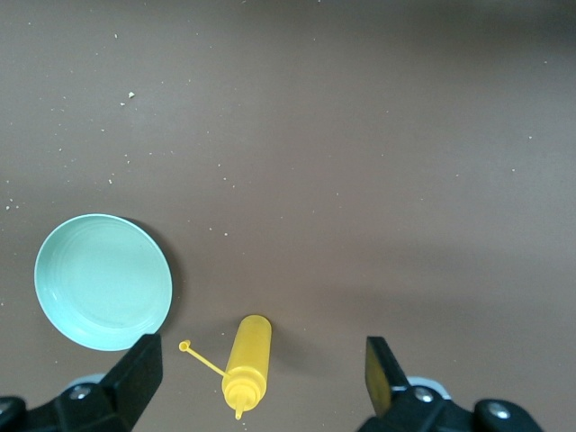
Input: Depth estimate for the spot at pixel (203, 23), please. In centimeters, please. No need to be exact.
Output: 45 centimeters or so.
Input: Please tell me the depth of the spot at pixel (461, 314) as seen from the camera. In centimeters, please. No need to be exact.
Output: Somewhere near 49 centimeters.
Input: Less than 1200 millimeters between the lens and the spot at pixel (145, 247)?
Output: yep
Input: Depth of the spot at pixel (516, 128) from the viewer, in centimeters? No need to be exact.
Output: It's roughly 45 centimeters from the lens.
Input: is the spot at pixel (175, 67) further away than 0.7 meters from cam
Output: nope
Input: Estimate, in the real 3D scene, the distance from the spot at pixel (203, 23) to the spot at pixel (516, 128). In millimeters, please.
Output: 431 millimeters
